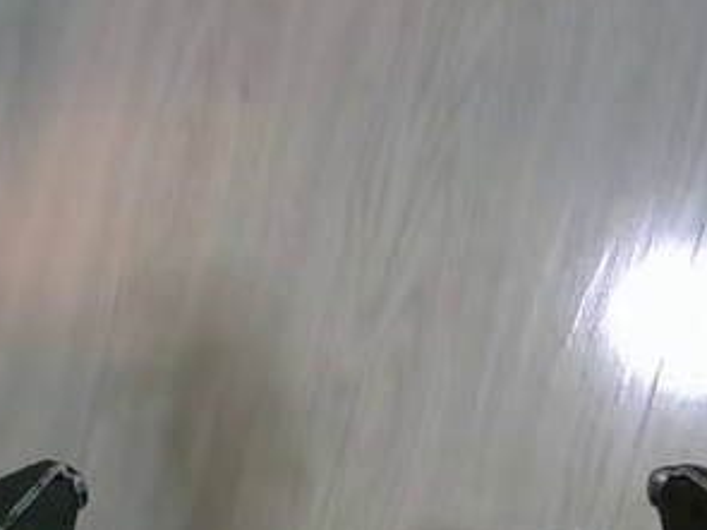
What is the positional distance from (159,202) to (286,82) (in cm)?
11.8

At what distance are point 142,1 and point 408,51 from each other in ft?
0.625

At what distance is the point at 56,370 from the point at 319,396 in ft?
0.618

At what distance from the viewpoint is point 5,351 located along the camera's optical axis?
683mm

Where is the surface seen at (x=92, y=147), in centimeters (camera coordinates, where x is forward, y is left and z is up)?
(68.8, 18.2, 8.1)

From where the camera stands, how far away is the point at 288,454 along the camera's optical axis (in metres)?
0.644

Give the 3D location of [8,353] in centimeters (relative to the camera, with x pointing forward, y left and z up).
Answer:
(68.2, 24.4, -6.3)

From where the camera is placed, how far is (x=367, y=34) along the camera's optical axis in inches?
26.13

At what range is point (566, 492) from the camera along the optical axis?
24.54 inches

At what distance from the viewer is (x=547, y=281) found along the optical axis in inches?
24.78

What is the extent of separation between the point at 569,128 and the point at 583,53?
0.047 m

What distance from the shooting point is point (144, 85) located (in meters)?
0.687

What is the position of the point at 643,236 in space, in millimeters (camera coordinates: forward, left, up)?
(623, -180, 17)

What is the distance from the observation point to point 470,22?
2.140 ft

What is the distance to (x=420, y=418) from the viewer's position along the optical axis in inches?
25.08

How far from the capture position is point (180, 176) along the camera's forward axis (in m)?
0.674

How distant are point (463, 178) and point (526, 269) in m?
0.071

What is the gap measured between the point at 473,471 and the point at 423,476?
33 millimetres
